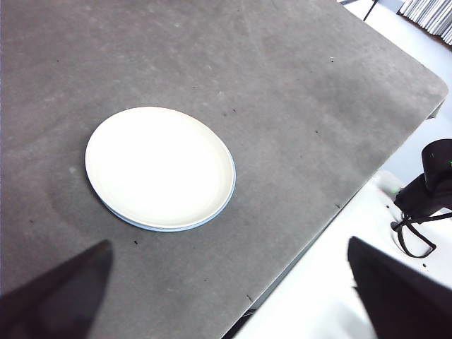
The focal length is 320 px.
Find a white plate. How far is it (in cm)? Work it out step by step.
Pixel: (160, 169)
Edges: (91, 135), (227, 203)
Size in pixels = √((227 − 91)² + (203 − 135)²) = 152 px
Real size ≈ 21.3 cm
Depth = focal length × real size ÷ size in pixels = 320 × 21.3 ÷ 152 = 44.8 cm
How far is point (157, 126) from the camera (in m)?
0.501
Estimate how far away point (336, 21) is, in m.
0.899
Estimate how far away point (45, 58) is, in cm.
54.1
